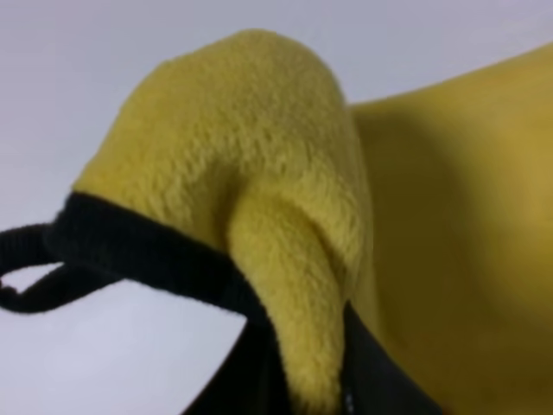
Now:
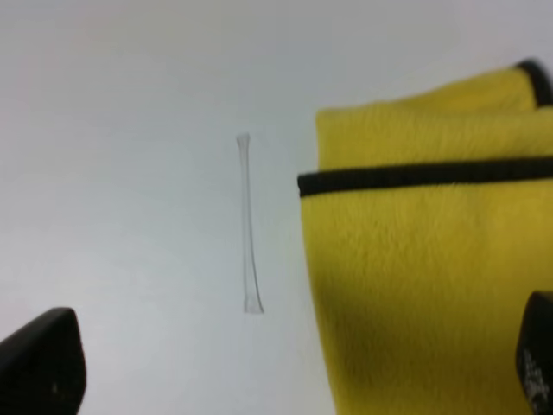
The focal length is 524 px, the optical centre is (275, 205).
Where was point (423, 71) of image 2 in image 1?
[502, 17]
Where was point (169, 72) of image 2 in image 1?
[228, 24]
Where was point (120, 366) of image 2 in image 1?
[182, 331]
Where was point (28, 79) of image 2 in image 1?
[79, 34]
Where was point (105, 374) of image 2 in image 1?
[167, 341]
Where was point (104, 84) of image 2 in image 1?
[159, 37]
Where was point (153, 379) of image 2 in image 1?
[218, 345]
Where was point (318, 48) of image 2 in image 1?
out of view
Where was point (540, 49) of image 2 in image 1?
out of view
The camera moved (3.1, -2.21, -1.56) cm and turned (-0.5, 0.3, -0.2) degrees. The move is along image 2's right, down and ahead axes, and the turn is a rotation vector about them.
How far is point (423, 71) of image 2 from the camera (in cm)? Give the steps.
Match in image 1: (502, 17)
Lens distortion: small
Without the rotation = (502, 17) rotated by (0.5, -0.3, 0.2) degrees = (500, 13)
Shift in x = 500 - 423 = 77 px
Pixels from centre = 500 - 275 = 225 px
Depth = (focal length * move right - pixels from centre * move ahead) / shift = (524 * 3.1 - 225 * (-1.56)) / 77 = (1624.4 - (-351)) / 77 = 1975.4 / 77 = 25.7 cm
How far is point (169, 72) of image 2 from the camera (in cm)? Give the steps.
Match in image 1: (228, 24)
Lens distortion: small
Without the rotation = (228, 24) rotated by (0.5, -0.3, 0.2) degrees = (226, 19)
Shift in x = 226 - 169 = 57 px
Pixels from centre = 226 - 275 = -49 px
Depth = (focal length * move right - pixels from centre * move ahead) / shift = (524 * 3.1 - (-49) * (-1.56)) / 57 = (1624.4 - 76.44) / 57 = 1547.96 / 57 = 27.2 cm
